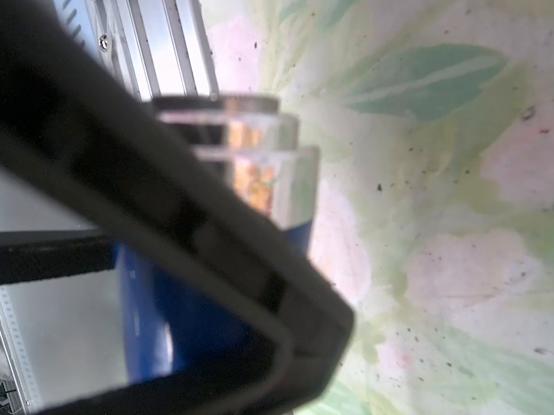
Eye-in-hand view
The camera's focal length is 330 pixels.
camera-to-spot at pixel (x=346, y=163) distance (mm):
170
the spot at pixel (x=154, y=4) camera range (mm):
206
the spot at pixel (x=501, y=363) depth from viewpoint (mm):
156
the spot at pixel (x=349, y=367) camera distance (mm):
189
line length the spot at pixel (x=346, y=163) to the spot at pixel (x=327, y=165) (mm):
9
